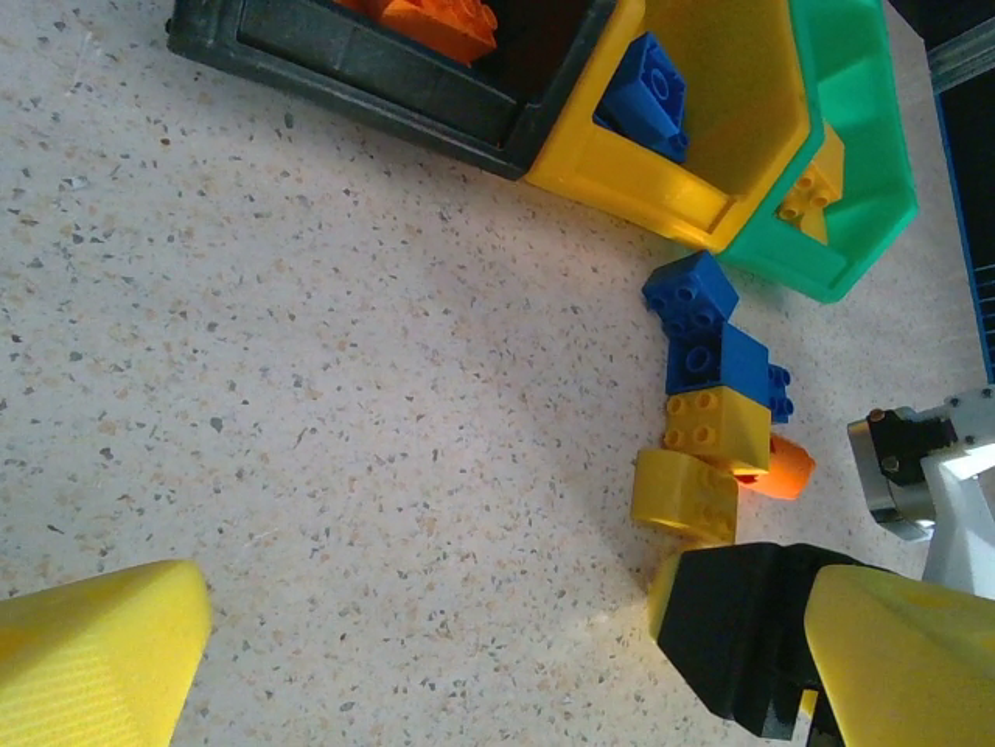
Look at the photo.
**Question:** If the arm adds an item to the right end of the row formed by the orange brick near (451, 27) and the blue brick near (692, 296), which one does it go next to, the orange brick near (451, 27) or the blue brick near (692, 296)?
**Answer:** the blue brick

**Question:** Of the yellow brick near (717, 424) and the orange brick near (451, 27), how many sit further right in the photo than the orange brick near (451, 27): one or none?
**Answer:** one

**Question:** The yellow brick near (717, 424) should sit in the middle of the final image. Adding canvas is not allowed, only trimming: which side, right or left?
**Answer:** left

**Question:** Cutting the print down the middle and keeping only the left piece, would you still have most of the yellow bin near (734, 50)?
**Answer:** no

